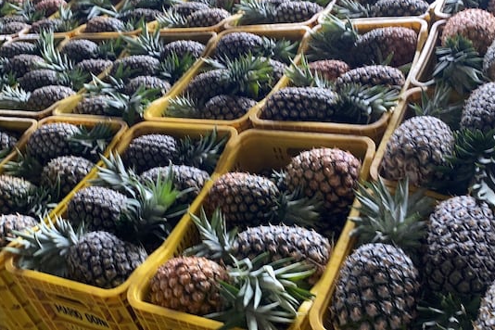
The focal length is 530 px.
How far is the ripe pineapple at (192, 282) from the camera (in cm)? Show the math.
Opposite edges: (150, 278), (228, 278)
Physical size: about 21.2 cm
Size in pixels = 228 - 150 = 78 px
Depth = focal length * physical size / size in pixels = 530 * 21.2 / 78 = 144.1 cm
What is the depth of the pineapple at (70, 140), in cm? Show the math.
Opposite edges: (26, 143), (110, 141)
Physical size: about 36.3 cm
Size in pixels = sqrt((110 - 26)^2 + (143 - 141)^2) = 84 px
Depth = focal length * physical size / size in pixels = 530 * 36.3 / 84 = 229.0 cm
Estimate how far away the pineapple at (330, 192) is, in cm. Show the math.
Opposite edges: (329, 147), (329, 230)
Physical size: about 27.3 cm
Size in pixels = 230 - 147 = 83 px
Depth = focal length * physical size / size in pixels = 530 * 27.3 / 83 = 174.3 cm
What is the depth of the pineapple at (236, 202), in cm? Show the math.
Opposite edges: (205, 198), (278, 198)
Physical size: about 24.1 cm
Size in pixels = 278 - 205 = 73 px
Depth = focal length * physical size / size in pixels = 530 * 24.1 / 73 = 175.0 cm
